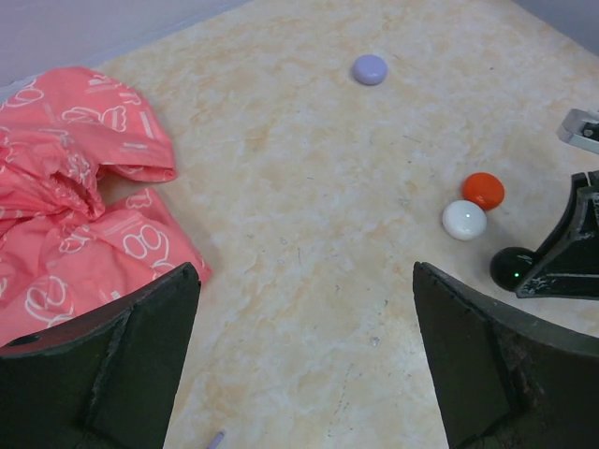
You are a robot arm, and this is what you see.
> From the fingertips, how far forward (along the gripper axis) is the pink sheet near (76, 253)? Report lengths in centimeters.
10.4 cm
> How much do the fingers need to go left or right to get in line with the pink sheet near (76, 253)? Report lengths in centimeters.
20.3 cm to the left
